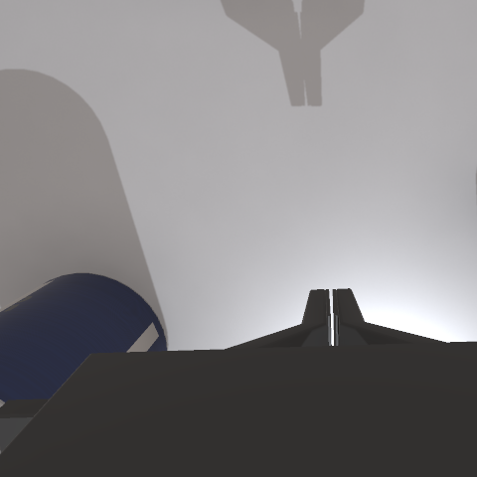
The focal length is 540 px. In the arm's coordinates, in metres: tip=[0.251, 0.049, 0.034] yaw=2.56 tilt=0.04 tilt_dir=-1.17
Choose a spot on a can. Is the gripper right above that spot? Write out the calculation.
Can: at (68, 333)
Going straight down, the gripper lands at: (332, 249)
Error right in the image: about -0.096 m
Error up in the image: about -0.013 m
Image right, in the arm's axes = (cos(yaw), sin(yaw)) = (cos(2.56), sin(2.56)) = (-0.836, 0.549)
Image up, in the arm's axes = (-sin(yaw), cos(yaw)) = (-0.549, -0.836)
Move = error right * image right + error up * image up = -0.096 * (-0.836, 0.549) + (-0.013) * (-0.549, -0.836) = (0.087, -0.042) m
New position = tip + move = (0.251, 0.049) + (0.087, -0.042) = (0.338, 0.007) m
Distance to move = sqrt(0.087^2 + (-0.042)^2) = 0.097 m
Lined up (within 0.02 m)? 0.097 >= 0.02, so no
